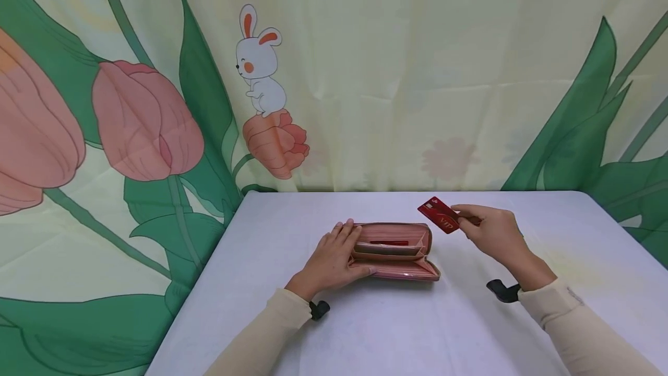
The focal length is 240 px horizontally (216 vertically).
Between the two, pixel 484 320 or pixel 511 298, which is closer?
pixel 511 298

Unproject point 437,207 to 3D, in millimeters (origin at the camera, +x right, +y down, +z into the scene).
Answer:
(219, 44, 497)

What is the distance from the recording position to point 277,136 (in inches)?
27.17

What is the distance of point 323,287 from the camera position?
0.43 meters

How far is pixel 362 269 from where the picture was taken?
18.46 inches

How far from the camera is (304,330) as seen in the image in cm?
47.6

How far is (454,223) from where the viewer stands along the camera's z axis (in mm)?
493

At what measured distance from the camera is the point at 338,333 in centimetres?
46.7

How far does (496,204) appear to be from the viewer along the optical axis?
2.301 feet

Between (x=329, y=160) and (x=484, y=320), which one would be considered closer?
(x=484, y=320)

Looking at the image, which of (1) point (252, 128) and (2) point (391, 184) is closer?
(1) point (252, 128)

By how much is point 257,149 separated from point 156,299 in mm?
455

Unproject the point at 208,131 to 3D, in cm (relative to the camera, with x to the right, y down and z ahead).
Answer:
(-32.6, -16.9, 65.0)

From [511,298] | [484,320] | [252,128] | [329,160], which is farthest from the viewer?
[329,160]

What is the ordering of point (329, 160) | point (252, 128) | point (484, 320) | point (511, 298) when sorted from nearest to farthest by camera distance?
point (511, 298)
point (484, 320)
point (252, 128)
point (329, 160)

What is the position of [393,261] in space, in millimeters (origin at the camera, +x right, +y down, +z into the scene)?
(140, 182, 546)

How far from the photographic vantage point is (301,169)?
31.25 inches

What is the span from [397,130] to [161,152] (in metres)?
0.57

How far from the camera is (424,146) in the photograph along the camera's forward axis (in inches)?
26.56

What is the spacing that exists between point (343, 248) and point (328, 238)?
6.0 cm

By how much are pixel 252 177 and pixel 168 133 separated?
304mm

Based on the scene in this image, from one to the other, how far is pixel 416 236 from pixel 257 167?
21.34 inches

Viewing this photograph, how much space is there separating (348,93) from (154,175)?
477 mm
